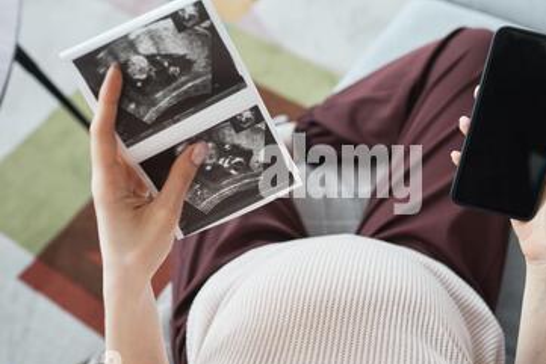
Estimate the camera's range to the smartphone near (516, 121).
around 90.6 cm
